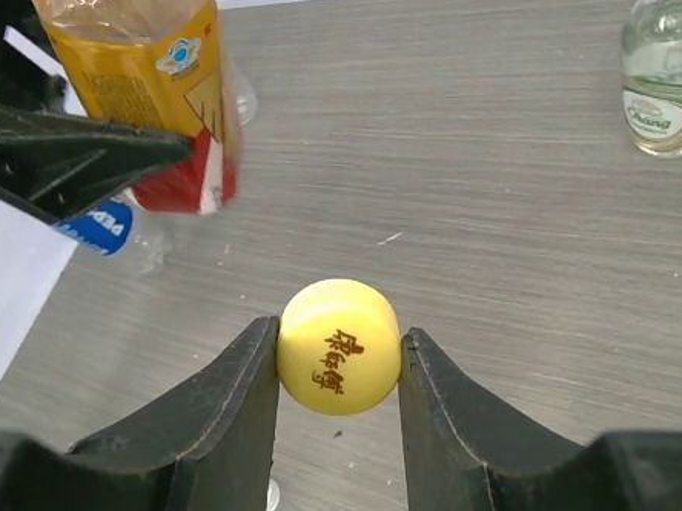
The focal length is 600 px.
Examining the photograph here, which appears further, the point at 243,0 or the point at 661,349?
the point at 243,0

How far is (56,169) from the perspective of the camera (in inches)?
11.00

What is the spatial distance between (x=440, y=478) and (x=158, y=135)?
0.229 meters

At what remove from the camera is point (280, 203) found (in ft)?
2.087

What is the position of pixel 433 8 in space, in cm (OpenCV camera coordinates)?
(10.5, -27.9, 67.9)

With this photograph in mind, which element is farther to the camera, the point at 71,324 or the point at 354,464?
the point at 71,324

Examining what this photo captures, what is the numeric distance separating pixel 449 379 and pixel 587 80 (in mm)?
513

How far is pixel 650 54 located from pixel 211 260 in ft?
1.456

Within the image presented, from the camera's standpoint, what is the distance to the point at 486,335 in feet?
1.533

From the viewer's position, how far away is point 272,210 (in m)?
0.637

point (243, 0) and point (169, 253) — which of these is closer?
point (169, 253)

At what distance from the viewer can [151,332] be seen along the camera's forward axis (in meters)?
0.628

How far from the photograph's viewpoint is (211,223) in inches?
26.33

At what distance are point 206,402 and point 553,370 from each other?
386 mm

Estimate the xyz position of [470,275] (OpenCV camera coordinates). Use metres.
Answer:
(0.108, 0.017, 0.498)

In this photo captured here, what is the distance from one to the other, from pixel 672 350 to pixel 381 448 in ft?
0.719

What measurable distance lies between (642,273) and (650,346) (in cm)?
5.6

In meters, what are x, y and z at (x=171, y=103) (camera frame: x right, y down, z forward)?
(-0.073, -0.066, 0.262)

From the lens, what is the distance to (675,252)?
0.433m

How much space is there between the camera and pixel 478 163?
549 millimetres

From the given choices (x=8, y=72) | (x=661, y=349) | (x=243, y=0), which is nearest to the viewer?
(x=8, y=72)

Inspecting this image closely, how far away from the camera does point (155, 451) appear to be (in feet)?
0.234

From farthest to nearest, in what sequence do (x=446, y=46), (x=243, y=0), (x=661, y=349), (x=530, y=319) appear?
(x=243, y=0)
(x=446, y=46)
(x=530, y=319)
(x=661, y=349)
